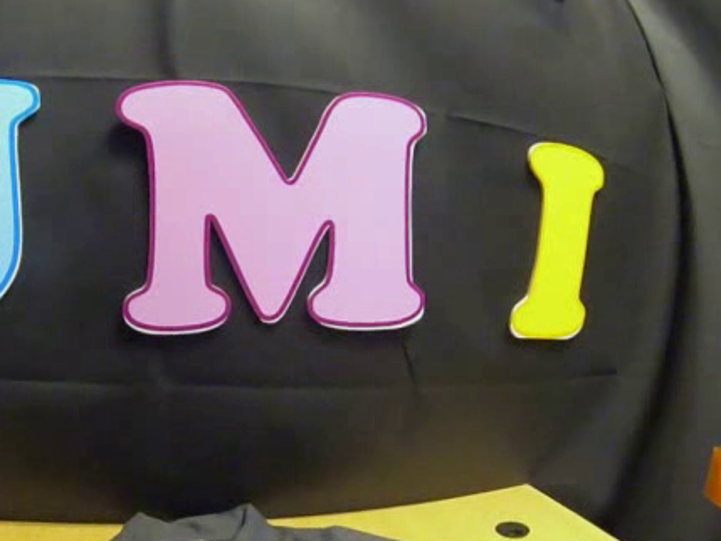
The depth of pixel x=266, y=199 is 0.572 metres.
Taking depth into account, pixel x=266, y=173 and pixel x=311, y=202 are 0.061 metres apart.
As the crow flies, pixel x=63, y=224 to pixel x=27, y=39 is 0.246 metres.
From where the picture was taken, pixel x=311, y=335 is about 0.624 metres away.
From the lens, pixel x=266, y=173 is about 0.570 metres away.
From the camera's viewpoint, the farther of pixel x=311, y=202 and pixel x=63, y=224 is pixel x=311, y=202.
